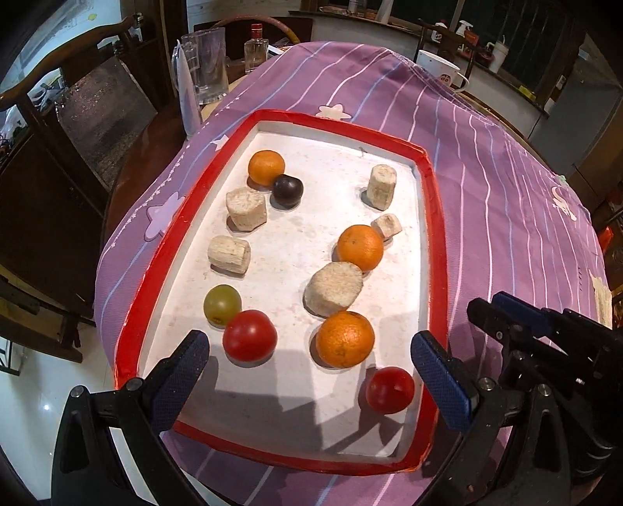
Depth of the dark plum located at (287, 191) from the viewer in inches? Number only.
7
What's the camera depth reading for the smaller located at (390, 389) in inches? Number only.
5
Tell me how far into the scene the tray located at (434, 241) sits, measured from the camera. (in inches) Number only.
7
is the larger located at (249, 335) further away than 2.1 inches from cam
Answer yes or no.
yes
I need to know which is nearer the camera, point (437, 131) or the green fruit located at (222, 305).
green fruit located at (222, 305)
Tell me how far into the scene the biggest located at (333, 288) sits, measured from the camera. (in inches) Number only.
6
Is it point (475, 342) or point (440, 371) that's closer to the camera?
point (440, 371)
